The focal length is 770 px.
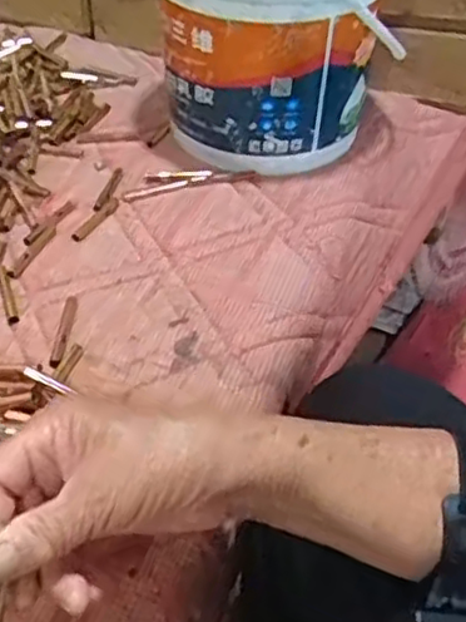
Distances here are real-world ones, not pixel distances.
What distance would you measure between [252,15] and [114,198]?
0.18 meters

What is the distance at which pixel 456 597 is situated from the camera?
36.8 cm

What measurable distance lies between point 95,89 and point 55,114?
0.224 feet

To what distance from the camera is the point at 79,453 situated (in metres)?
0.35

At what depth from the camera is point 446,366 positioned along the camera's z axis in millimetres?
1169

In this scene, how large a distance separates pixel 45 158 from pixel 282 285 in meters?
0.26

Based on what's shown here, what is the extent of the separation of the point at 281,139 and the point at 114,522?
39.1 centimetres

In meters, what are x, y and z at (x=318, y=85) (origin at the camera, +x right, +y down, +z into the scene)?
(0.070, -0.182, 0.612)

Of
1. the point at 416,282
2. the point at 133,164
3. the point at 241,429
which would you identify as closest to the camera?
the point at 241,429

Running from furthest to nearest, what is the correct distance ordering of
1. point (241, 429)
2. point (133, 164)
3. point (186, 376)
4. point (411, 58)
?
point (411, 58) → point (133, 164) → point (186, 376) → point (241, 429)

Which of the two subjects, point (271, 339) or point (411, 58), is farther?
point (411, 58)

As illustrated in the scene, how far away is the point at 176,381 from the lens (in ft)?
1.60

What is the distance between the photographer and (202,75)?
1.996 feet

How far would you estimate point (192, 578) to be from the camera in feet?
1.35

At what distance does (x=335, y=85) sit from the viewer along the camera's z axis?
62.0cm

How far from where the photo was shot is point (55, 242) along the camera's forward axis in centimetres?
58.3

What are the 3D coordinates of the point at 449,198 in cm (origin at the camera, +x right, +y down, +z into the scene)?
(21.8, -11.3, 77.2)

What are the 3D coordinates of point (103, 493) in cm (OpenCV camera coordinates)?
(-5.5, 7.7, 33.5)

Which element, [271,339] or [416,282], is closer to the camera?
[271,339]

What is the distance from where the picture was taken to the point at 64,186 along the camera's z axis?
0.64m

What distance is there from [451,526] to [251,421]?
10.3 cm

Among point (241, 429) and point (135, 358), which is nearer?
point (241, 429)

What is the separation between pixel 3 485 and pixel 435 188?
543 mm
